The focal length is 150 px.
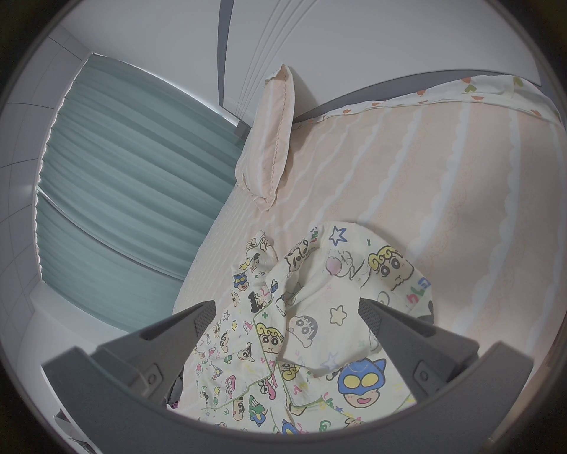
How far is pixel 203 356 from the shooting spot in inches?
13.23

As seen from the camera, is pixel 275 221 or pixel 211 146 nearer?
pixel 275 221

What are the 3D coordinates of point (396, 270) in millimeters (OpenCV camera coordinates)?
(100, 37, 113)

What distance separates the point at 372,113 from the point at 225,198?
1493 mm

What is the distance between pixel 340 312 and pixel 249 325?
0.575 ft

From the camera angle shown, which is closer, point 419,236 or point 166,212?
point 419,236

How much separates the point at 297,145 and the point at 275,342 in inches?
20.68

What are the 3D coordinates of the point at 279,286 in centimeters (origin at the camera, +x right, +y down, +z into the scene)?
(-0.5, 7.8, 19.6)

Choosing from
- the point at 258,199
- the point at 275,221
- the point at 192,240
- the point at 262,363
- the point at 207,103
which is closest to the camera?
the point at 262,363

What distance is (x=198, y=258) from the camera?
112.2cm

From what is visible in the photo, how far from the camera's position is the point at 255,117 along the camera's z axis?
0.450 meters

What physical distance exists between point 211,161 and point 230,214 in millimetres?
906

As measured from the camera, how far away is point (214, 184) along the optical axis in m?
1.429

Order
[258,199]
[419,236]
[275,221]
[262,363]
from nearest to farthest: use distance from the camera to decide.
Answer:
[419,236], [262,363], [275,221], [258,199]

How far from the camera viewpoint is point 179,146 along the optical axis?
117.0cm

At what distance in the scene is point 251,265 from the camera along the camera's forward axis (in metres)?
0.280

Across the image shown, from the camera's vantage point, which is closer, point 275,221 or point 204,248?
point 275,221

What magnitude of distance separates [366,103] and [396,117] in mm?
120

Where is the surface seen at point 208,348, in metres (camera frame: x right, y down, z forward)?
(-0.214, 0.343, 0.339)

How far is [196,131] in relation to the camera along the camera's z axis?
1195mm

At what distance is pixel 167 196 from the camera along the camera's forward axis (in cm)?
126.4

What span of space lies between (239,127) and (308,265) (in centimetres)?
146.9

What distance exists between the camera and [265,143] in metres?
0.417
